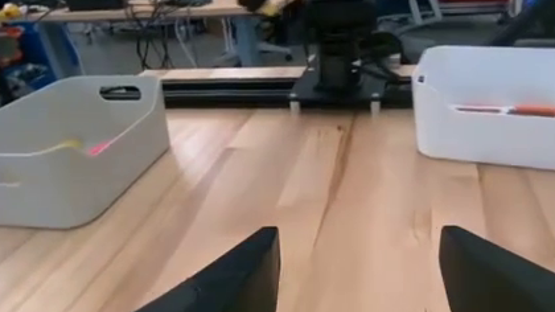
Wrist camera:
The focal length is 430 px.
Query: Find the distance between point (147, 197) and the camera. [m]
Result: 0.436
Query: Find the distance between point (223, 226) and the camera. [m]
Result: 0.376
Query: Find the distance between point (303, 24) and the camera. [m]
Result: 0.543
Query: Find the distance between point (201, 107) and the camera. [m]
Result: 0.638
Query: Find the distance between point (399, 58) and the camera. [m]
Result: 0.691
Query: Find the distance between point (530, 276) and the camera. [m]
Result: 0.070
